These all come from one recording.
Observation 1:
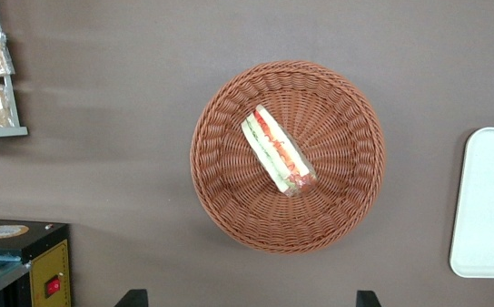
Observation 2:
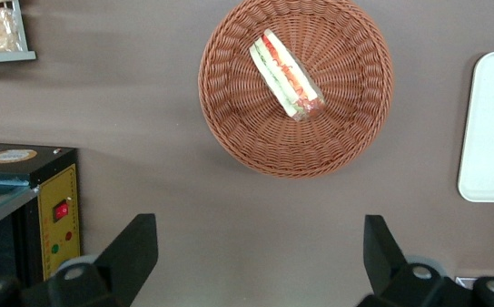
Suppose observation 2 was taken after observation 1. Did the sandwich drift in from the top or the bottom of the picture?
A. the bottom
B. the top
A
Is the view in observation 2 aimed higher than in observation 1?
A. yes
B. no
B
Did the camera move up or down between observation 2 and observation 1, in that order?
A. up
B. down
A
